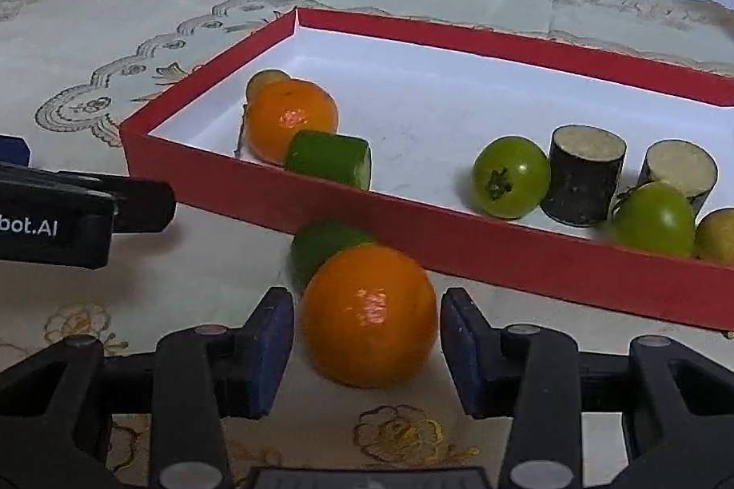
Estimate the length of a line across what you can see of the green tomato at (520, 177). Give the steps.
Actual size ≈ 3.3 cm
Opposite edges: (472, 177), (550, 177)
Size in the image = 550 − 472 = 78 px
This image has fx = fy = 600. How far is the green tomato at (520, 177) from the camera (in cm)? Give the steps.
Depth = focal length × actual size / size in the image = 600 × 3.3 / 78 = 25.4 cm
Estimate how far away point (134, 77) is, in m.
0.384
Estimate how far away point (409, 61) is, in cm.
38.6
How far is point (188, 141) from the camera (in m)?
0.308
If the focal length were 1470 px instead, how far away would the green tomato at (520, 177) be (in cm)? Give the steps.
Depth = focal length × actual size / size in the image = 1470 × 3.3 / 78 = 62.2 cm
